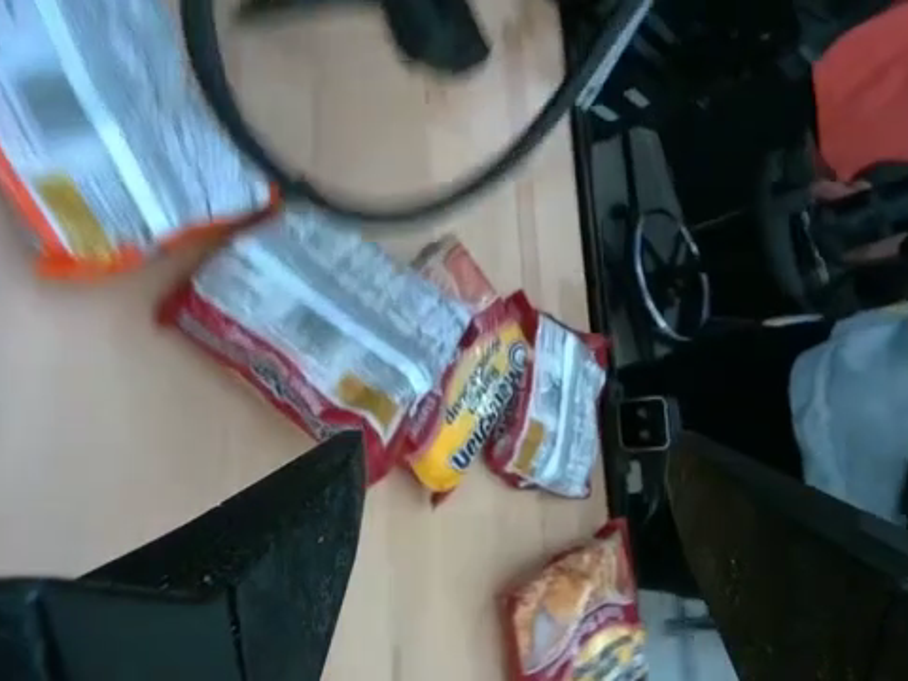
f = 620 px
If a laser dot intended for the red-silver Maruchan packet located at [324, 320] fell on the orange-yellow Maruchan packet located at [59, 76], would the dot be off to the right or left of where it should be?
Left.
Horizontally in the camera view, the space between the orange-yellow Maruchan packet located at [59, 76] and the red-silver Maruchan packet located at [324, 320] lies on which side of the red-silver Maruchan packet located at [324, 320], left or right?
Left.
